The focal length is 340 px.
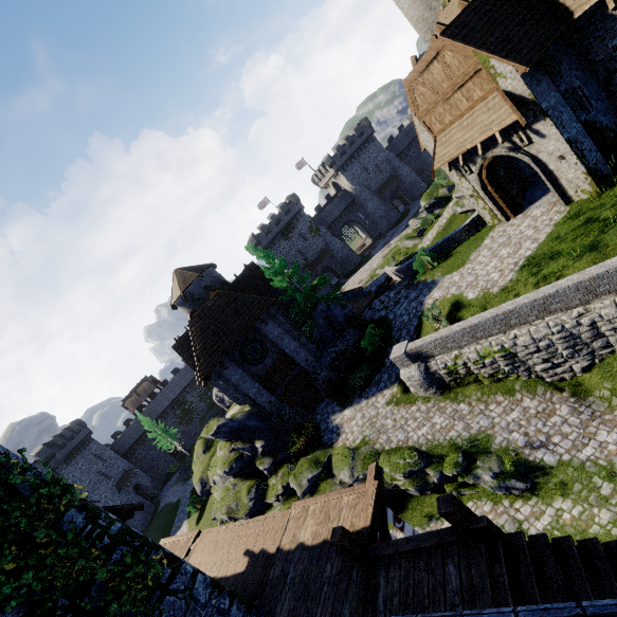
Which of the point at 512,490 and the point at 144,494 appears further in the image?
the point at 144,494

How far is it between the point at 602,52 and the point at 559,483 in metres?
16.1

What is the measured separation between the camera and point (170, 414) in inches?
2386

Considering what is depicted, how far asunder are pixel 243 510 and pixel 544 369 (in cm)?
1914

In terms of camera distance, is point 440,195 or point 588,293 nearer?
point 588,293

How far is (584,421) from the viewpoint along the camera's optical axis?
12.0 m

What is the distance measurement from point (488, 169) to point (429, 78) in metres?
5.31

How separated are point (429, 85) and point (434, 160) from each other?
361 centimetres

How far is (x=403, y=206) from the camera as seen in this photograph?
68.4 metres

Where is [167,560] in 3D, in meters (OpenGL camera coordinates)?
(-3.63, -6.53, -8.64)

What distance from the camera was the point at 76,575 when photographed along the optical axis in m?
7.42

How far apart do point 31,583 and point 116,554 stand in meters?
1.60

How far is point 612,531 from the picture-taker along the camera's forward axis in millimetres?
9404

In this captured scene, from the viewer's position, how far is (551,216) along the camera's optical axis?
50.7 ft

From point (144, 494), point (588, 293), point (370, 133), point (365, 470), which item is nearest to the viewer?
point (588, 293)

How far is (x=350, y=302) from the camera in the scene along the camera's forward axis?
101 ft

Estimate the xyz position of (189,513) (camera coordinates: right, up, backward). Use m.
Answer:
(-12.55, -21.86, -35.58)

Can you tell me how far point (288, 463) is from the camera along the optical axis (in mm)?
20871

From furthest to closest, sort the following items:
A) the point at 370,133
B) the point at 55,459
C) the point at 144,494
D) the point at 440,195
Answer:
1. the point at 370,133
2. the point at 144,494
3. the point at 55,459
4. the point at 440,195

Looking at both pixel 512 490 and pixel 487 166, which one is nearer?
pixel 512 490

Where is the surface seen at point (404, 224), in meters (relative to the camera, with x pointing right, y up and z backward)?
(15.88, 13.63, -55.68)

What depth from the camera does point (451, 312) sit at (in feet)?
56.2

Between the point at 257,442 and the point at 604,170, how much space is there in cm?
2236
